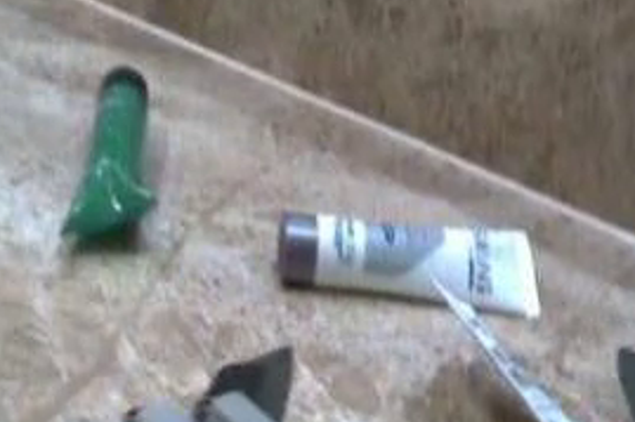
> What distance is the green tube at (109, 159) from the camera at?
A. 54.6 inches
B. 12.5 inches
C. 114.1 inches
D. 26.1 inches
B. 12.5 inches
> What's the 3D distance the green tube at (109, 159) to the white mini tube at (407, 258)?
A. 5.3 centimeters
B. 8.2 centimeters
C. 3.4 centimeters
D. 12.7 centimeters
D. 12.7 centimeters
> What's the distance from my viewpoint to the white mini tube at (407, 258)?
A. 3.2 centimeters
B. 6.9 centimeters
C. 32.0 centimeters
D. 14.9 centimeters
C. 32.0 centimeters
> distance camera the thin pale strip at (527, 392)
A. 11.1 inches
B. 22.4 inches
A. 11.1 inches
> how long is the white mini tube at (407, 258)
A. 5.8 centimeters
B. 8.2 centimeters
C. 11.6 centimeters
C. 11.6 centimeters
